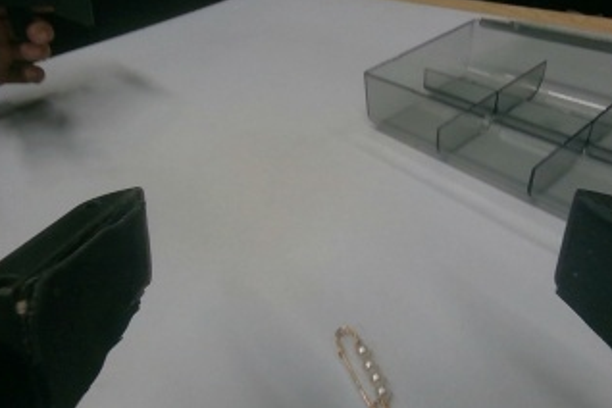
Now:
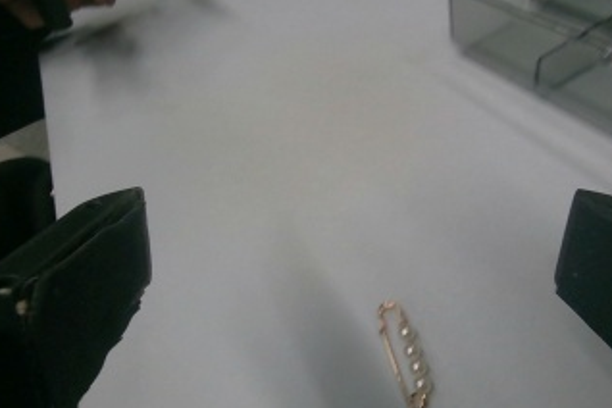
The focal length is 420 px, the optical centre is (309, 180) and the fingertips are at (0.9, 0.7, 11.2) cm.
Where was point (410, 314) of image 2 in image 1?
[363, 337]
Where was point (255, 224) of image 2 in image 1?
[205, 274]
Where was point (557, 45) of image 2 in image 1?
[451, 118]
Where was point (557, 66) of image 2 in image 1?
[451, 135]
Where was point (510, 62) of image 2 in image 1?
[415, 134]
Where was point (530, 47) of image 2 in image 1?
[431, 120]
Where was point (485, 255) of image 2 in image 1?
[419, 282]
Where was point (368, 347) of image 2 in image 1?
[326, 369]
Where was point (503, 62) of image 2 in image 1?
[409, 134]
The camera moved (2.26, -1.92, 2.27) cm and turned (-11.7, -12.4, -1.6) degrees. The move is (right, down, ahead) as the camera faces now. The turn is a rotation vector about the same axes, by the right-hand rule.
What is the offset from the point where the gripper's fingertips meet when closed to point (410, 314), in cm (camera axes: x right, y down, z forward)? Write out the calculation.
Match in image 1: (363, 337)
Lens distortion: small
Corrected for the turn = (363, 337) rotated by (11.7, 12.4, 1.6) degrees = (451, 253)
Parallax in y = 253 - 314 = -61 px
Pixels from centre = 253 - 180 = 73 px
Depth = (focal length * move down - pixels from centre * move ahead) / parallax = (420 * (-1.92) - 73 * 2.27) / (-61) = (-806.4 - 165.71) / (-61) = -972.11 / (-61) = 15.9 cm
Right of the camera = (x - centre x) * depth / focal length = (410 - 309) * 15.9 / 420 = 3.8 cm
Down from the camera = (y - centre y) * depth / focal length = (314 - 180) * 15.9 / 420 = 5.1 cm
Offset = (right, down, depth) - fingertips = (3.8, 5.1, 15.9) - (0.9, 0.7, 11.2) = (2.9, 4.4, 4.7) cm
Would the fingertips close on that exact spot? no
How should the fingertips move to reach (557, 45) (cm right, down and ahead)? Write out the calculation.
Match in image 1: (451, 118)
Lens distortion: small
Corrected for the turn = (451, 118) rotated by (11.7, 12.4, 1.6) degrees = (578, 20)
Parallax in y = 20 - 45 = -25 px
Pixels from centre = 20 - 180 = -160 px
Depth = (focal length * move down - pixels from centre * move ahead) / parallax = (420 * (-1.92) - (-160) * 2.27) / (-25) = (-806.4 - (-363.2)) / (-25) = -443.2 / (-25) = 17.7 cm
Right of the camera ≈ 10.6 cm
Down from the camera ≈ -5.8 cm
Offset = (right, down, depth) - fingertips = (10.6, -5.8, 17.7) - (0.9, 0.7, 11.2) = (9.7, -6.5, 6.5) cm
Would the fingertips close on that exact spot? no
